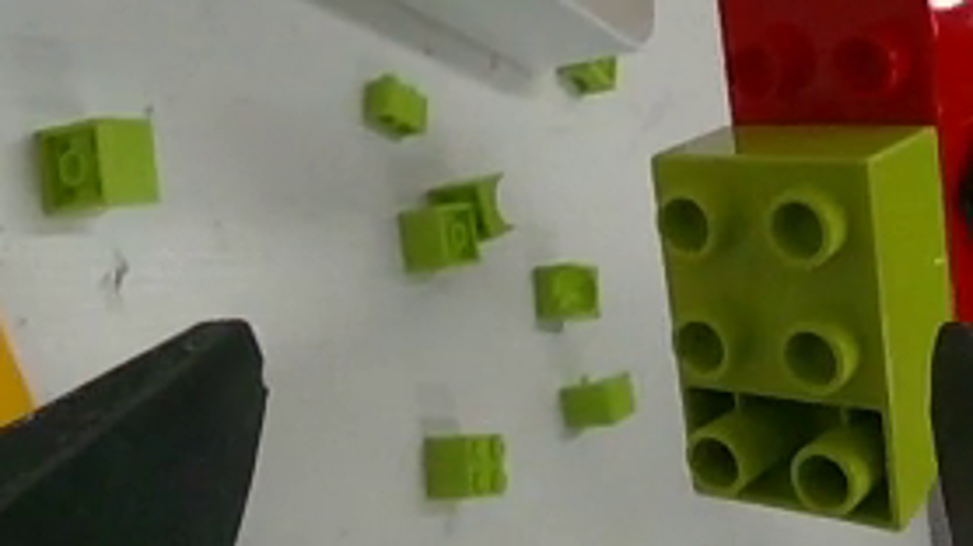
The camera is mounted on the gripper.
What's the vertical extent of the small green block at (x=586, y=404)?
1.5cm
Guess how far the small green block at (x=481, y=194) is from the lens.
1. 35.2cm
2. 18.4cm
1
